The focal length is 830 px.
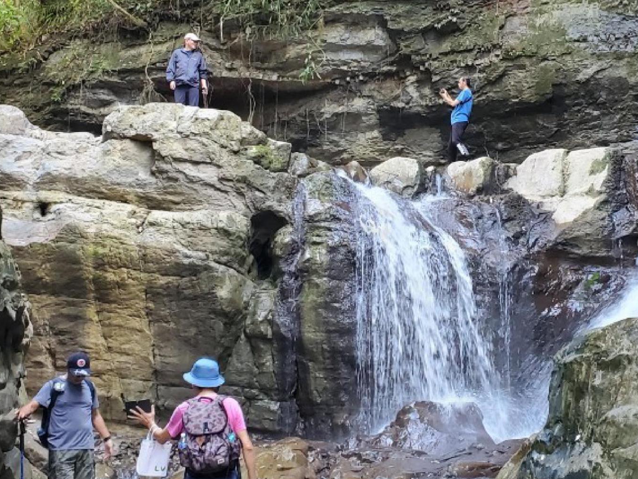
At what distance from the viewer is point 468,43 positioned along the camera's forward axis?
14.9 meters

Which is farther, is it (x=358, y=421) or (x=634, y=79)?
(x=634, y=79)

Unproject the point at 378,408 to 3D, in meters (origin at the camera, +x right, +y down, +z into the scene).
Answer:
(0.79, 2.17, 10.76)

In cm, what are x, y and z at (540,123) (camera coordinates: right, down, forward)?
(407, -214, 1480)

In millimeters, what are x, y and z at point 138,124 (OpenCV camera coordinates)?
(-2457, -1594, 11652)

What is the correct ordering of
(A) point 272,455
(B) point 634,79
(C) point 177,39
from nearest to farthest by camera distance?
(A) point 272,455 → (B) point 634,79 → (C) point 177,39

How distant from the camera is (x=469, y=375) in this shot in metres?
11.1

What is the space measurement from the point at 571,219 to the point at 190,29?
8.80 metres

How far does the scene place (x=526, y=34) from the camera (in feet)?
47.6

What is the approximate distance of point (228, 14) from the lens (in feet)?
52.4

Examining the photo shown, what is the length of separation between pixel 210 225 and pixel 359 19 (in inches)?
256

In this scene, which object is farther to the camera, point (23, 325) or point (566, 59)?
point (566, 59)

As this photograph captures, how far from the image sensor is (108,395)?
35.6ft

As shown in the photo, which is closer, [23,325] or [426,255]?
[23,325]

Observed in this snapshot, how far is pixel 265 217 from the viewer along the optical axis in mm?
11515

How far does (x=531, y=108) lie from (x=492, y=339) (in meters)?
5.18

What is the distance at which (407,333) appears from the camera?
36.4 ft

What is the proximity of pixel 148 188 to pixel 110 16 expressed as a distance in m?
7.28

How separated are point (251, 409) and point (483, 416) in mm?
2964

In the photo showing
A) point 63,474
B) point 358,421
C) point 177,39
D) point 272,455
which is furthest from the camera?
point 177,39

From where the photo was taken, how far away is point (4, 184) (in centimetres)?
1134

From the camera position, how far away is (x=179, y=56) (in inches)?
529

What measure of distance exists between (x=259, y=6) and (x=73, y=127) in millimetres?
4568
